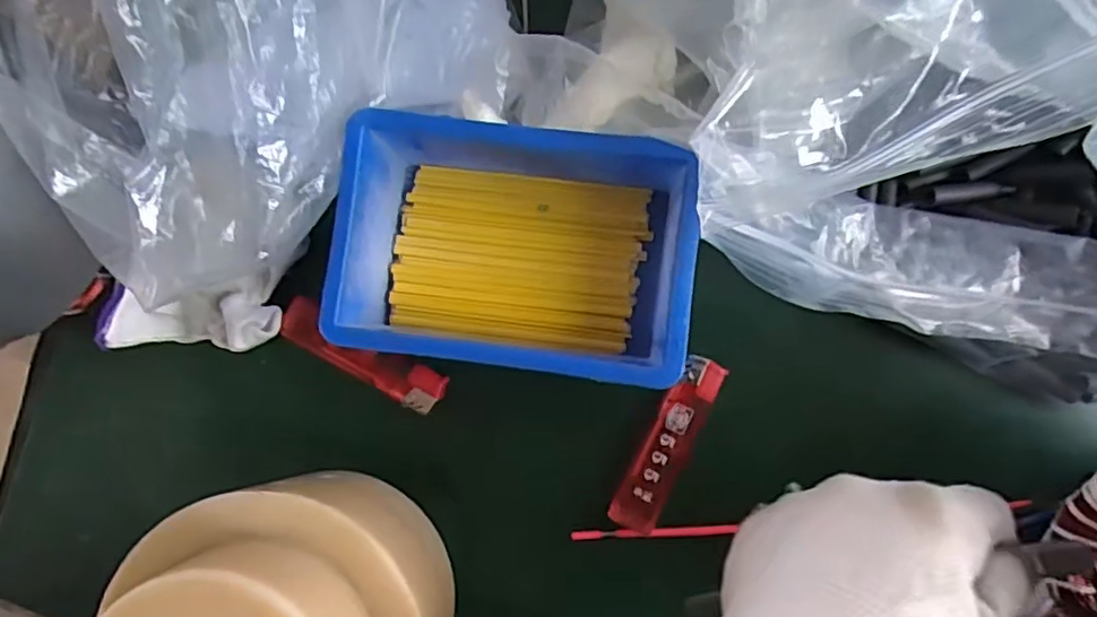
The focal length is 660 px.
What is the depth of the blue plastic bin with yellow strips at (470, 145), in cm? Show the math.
Opposite edges: (334, 220), (696, 270)
Physical span ~ 15.7 cm
Apparent span = sqrt((696 - 334)**2 + (270 - 220)**2) = 365 px
Distance from the camera = focal length * physical span / apparent span = 660 * 15.7 / 365 = 28.4 cm
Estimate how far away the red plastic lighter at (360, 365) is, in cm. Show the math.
Opposite edges: (285, 311), (439, 400)
Physical span ~ 8.3 cm
Apparent span = sqrt((439 - 285)**2 + (400 - 311)**2) = 178 px
Distance from the camera = focal length * physical span / apparent span = 660 * 8.3 / 178 = 30.8 cm
